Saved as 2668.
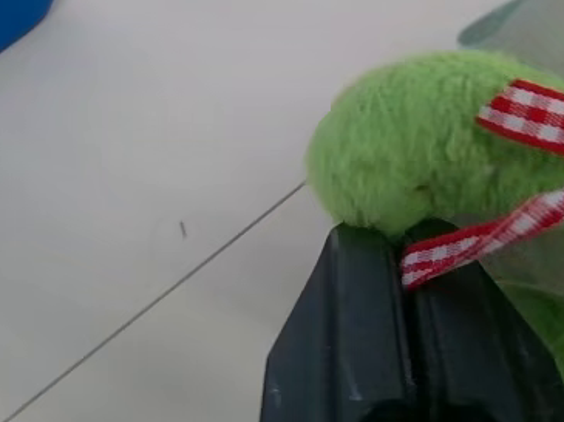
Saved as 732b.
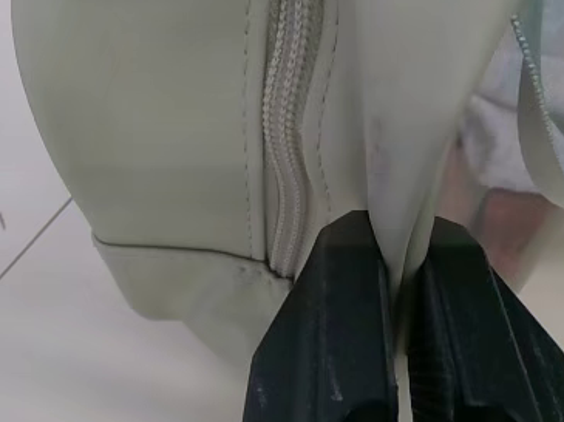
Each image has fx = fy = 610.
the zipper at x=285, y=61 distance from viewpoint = 0.098 meters
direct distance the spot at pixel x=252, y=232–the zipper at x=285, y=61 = 0.039 meters
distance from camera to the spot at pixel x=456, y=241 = 0.074 meters
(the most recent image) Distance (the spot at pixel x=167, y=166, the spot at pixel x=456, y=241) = 0.065 meters
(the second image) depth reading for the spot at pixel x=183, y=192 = 0.124 meters
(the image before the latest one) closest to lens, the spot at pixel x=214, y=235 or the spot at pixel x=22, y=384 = the spot at pixel x=22, y=384
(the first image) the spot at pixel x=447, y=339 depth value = 0.066 meters
